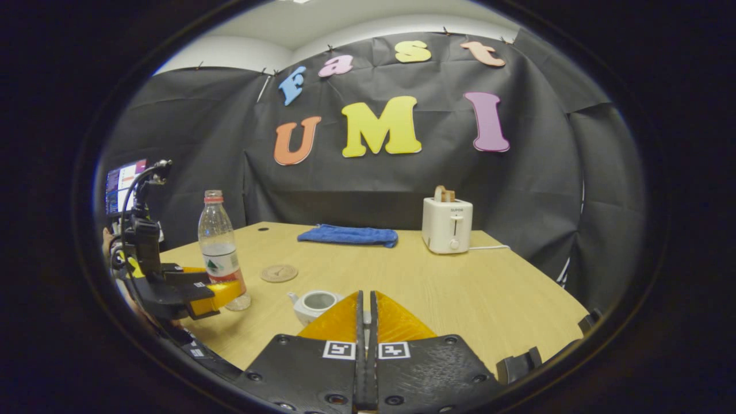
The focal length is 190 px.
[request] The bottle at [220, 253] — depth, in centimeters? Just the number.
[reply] 19.1
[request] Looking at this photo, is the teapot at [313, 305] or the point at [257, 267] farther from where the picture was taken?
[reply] point at [257, 267]
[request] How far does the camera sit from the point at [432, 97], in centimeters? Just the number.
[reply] 61.6
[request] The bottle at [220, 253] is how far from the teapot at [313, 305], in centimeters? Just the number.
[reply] 15.8
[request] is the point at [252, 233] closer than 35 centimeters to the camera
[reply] no
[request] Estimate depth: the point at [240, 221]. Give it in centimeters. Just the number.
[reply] 101.7
